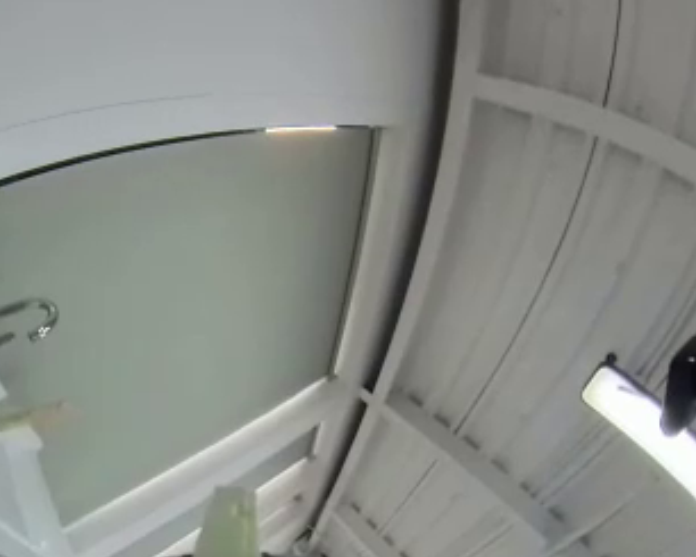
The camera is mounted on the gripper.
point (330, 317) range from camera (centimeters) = 204.5
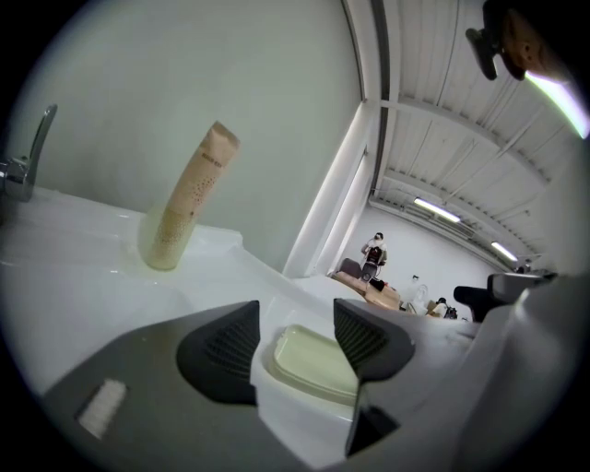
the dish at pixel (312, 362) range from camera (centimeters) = 12.9
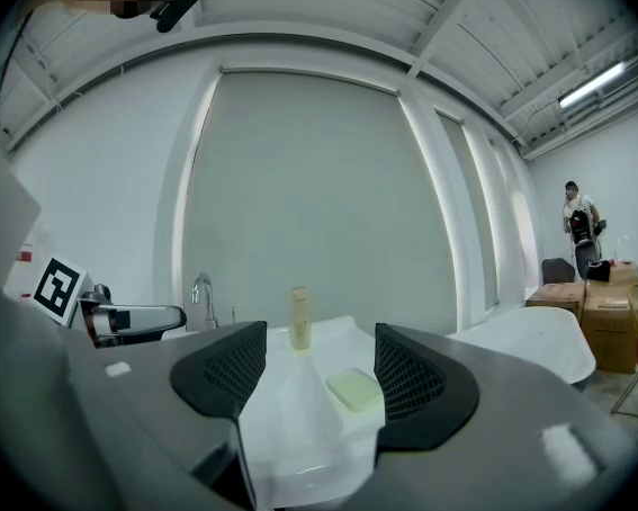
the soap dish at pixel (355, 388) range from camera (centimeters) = 30.4
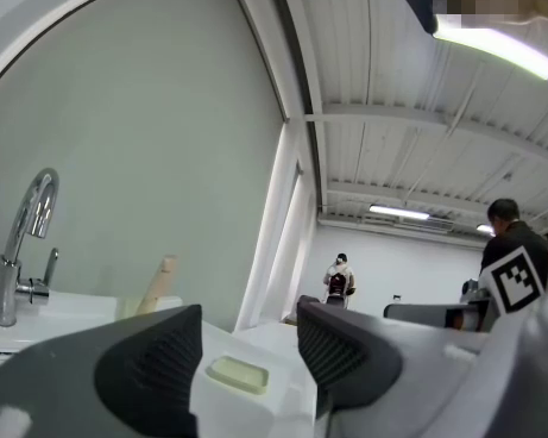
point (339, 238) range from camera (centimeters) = 431.2
